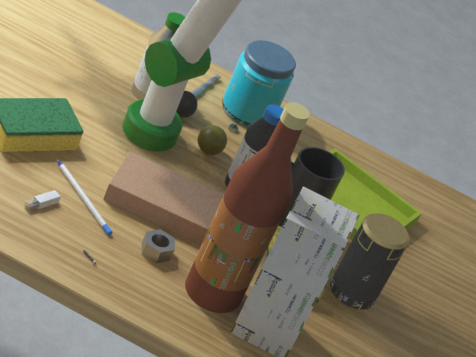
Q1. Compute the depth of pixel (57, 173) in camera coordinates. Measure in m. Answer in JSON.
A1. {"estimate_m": 1.82}

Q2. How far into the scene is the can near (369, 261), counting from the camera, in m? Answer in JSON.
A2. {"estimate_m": 1.76}

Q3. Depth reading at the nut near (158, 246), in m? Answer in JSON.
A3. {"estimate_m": 1.74}

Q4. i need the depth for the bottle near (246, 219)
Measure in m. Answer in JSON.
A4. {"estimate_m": 1.62}

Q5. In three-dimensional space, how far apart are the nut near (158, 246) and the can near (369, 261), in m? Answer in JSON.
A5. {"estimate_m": 0.27}

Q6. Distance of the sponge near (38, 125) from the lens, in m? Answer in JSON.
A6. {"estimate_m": 1.82}

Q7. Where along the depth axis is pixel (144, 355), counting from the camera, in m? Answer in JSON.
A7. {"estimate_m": 2.92}

